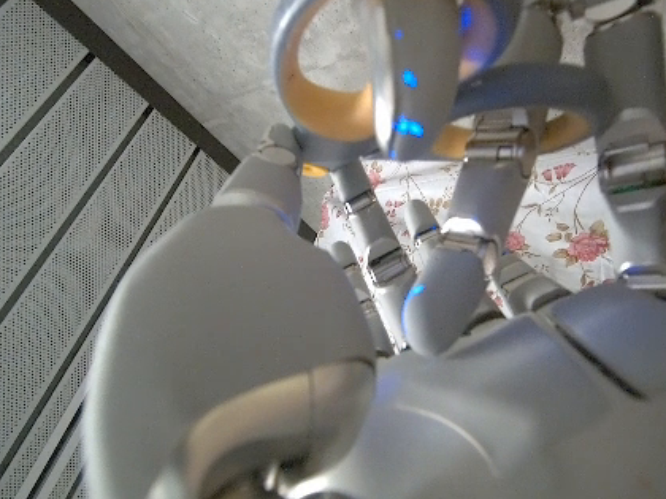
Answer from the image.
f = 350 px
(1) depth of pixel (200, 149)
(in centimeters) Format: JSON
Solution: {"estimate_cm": 151.4}
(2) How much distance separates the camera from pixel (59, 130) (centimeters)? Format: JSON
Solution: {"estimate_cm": 118.6}
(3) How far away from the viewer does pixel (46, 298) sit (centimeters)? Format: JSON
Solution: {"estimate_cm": 112.7}
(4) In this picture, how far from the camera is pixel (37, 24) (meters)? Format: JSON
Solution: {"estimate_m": 1.166}
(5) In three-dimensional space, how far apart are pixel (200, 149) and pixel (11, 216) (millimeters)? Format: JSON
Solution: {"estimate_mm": 620}
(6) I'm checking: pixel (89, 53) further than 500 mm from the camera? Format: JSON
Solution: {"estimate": true}
